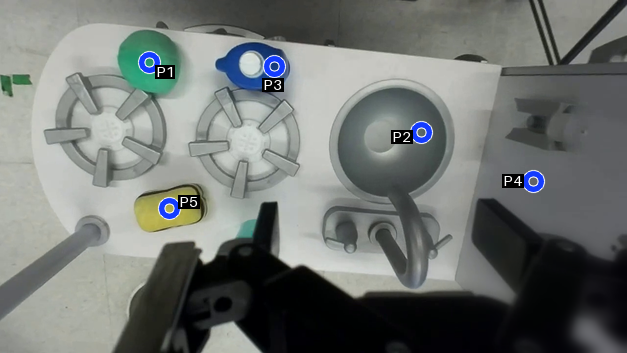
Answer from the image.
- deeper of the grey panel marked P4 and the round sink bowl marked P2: The round sink bowl
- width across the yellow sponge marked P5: 5 centimeters
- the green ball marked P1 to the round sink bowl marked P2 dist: 34 centimeters
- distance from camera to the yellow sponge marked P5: 46 centimeters
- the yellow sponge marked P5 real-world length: 9 centimeters
